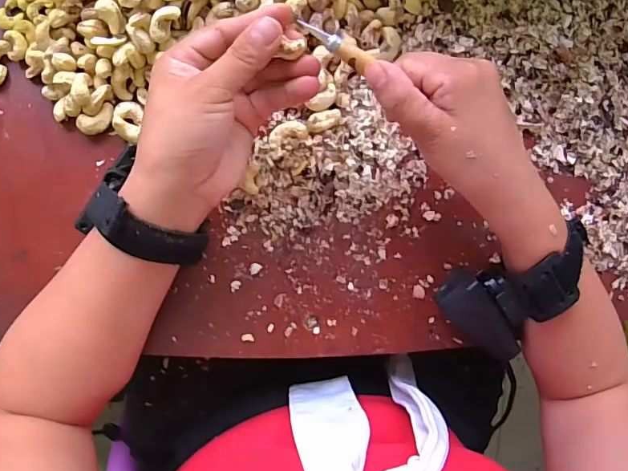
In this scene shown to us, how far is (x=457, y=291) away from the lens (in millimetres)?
300

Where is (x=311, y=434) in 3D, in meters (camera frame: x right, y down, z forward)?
(0.003, 0.119, 0.280)

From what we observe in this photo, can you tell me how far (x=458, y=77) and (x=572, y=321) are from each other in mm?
165

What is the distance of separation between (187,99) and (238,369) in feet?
0.770

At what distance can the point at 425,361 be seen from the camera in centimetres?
43.7

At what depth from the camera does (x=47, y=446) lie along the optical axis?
0.238 meters

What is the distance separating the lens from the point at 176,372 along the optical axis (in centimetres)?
39.2

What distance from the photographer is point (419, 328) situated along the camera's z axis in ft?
1.109

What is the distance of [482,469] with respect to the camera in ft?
0.830

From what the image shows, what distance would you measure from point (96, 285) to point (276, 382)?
0.182 metres

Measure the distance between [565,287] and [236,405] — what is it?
0.266 meters

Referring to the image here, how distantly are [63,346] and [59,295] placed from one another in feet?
0.099

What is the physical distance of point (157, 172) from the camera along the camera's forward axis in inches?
9.37

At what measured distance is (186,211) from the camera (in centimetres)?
25.8

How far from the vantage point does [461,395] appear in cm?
44.9

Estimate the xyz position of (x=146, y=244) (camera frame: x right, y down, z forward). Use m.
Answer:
(-0.088, 0.005, 0.251)

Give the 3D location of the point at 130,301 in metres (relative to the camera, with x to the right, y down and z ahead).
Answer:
(-0.102, 0.039, 0.265)
